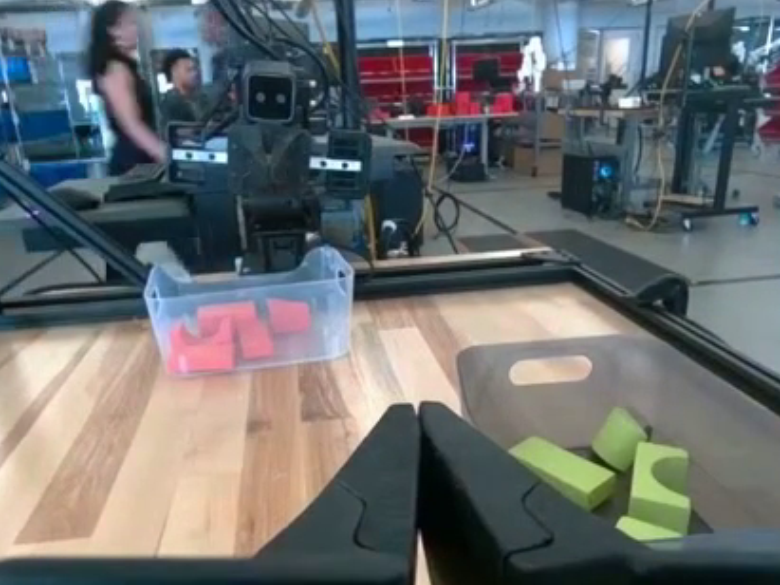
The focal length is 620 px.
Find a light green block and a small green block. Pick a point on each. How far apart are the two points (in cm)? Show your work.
Light green block: pixel (579, 477), depth ≈ 37.0 cm
Small green block: pixel (621, 434), depth ≈ 39.9 cm
Gap across the image ≈ 4.3 cm
Depth gap = 39.9 - 37.0 = 2.9 cm
Straight-line distance = √(gap across the image² + depth gap²) = √(4.3² + 2.9²) = 5.2 cm
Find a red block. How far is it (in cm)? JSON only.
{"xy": [287, 312], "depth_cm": 57.3}
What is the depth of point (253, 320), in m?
0.568
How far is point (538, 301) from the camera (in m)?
0.731
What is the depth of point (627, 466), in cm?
39.6
